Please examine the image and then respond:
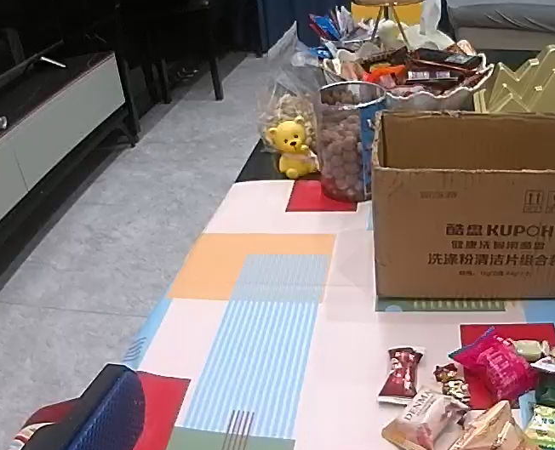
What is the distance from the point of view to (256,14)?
2.853 m

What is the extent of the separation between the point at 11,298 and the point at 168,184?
2.126ft

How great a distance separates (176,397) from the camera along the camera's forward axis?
467 millimetres

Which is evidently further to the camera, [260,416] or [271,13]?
[271,13]

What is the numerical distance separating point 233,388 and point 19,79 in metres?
1.705

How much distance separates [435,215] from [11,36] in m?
1.773

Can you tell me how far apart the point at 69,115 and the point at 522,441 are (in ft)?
5.327

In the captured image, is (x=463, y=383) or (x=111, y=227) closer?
(x=463, y=383)

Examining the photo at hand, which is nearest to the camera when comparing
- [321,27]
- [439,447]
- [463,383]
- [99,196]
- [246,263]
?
[439,447]

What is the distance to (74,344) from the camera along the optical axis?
45.07 inches

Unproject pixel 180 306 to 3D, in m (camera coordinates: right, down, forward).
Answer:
(-0.110, 0.091, 0.576)

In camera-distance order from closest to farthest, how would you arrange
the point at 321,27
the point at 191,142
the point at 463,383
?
the point at 463,383
the point at 321,27
the point at 191,142

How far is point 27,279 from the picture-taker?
4.549ft

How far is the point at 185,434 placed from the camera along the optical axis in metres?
0.430

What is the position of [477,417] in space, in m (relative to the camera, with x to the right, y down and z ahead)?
(0.163, 0.162, 0.393)

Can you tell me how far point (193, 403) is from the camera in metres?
0.457

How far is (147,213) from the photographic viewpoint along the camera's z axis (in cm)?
158.0

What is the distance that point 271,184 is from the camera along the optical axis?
0.776 meters

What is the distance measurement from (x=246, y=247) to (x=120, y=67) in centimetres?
149.4

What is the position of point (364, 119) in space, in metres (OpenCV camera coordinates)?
(0.107, -0.132, 0.636)

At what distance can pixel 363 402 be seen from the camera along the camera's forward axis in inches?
16.96

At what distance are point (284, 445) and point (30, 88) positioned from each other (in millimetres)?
1618

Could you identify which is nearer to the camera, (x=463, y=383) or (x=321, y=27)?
(x=463, y=383)
